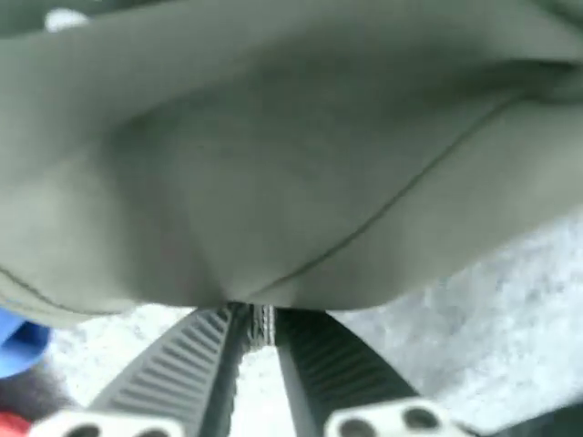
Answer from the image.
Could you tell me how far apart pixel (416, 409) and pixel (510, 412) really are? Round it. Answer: 22 cm.
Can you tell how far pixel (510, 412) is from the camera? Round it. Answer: 25 cm.
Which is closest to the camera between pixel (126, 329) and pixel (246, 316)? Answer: Pixel (246, 316).
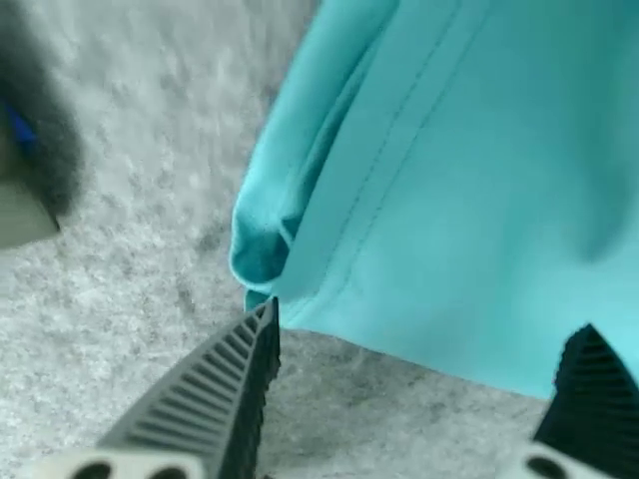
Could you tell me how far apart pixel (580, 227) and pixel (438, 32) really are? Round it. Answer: 8 cm.
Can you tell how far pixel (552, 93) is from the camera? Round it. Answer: 12 cm.
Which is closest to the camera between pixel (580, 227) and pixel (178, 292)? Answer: Pixel (580, 227).
